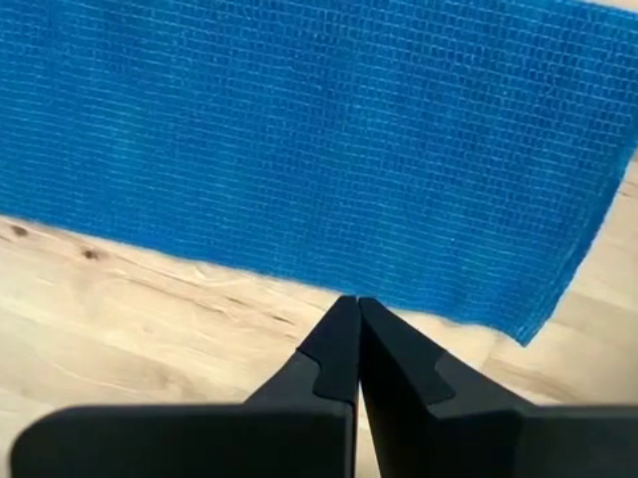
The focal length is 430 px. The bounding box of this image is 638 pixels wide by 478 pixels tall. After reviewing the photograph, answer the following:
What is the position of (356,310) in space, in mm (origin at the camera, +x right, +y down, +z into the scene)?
(9, 16, 97)

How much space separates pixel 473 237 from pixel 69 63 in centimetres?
13.6

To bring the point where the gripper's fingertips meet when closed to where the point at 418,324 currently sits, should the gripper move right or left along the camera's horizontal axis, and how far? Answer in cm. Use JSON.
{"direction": "right", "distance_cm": 2.5}

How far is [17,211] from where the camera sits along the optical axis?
0.153m

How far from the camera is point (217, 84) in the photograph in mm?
127

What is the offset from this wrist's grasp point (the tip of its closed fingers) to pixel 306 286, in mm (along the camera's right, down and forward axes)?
(-15, -2, 43)

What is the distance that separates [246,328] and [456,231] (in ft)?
0.275

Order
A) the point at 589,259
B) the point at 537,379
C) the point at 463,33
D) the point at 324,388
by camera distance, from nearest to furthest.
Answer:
the point at 324,388
the point at 463,33
the point at 589,259
the point at 537,379

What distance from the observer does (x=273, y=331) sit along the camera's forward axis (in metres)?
0.161

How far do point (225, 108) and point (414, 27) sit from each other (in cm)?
5.8

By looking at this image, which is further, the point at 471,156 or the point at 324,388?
the point at 471,156

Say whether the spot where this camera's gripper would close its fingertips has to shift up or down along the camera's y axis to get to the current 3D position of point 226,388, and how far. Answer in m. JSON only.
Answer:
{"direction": "down", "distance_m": 0.042}

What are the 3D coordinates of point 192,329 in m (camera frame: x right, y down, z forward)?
(-0.049, 0.035, 0.166)

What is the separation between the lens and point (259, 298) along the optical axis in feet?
0.513

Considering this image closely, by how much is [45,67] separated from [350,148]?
0.097m

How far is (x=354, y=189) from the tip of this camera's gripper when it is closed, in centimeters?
4.4

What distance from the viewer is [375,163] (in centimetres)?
13.2

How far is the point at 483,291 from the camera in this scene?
0.473ft

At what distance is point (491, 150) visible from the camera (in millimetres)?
126

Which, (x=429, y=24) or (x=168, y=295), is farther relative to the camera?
(x=168, y=295)

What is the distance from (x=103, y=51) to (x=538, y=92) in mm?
126

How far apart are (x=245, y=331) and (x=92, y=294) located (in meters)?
0.061

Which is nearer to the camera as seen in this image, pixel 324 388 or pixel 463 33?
pixel 324 388

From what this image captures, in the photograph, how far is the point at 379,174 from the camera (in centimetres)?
13.3

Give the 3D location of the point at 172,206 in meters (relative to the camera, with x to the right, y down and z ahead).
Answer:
(-0.050, -0.011, 0.145)

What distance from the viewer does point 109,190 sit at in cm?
14.5

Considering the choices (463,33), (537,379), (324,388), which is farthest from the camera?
(537,379)
